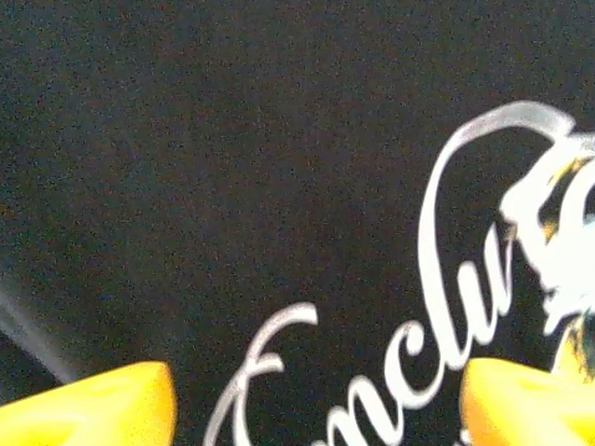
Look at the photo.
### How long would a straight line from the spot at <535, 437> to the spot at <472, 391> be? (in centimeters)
2.5 cm.

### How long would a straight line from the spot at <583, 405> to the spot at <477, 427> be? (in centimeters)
2.3 cm.

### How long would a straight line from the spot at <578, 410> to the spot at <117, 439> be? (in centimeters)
6.7 cm.

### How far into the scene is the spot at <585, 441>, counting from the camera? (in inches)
2.8 in.

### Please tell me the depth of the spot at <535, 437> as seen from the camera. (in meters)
0.065 m.

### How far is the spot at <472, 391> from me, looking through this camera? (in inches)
3.6 in.

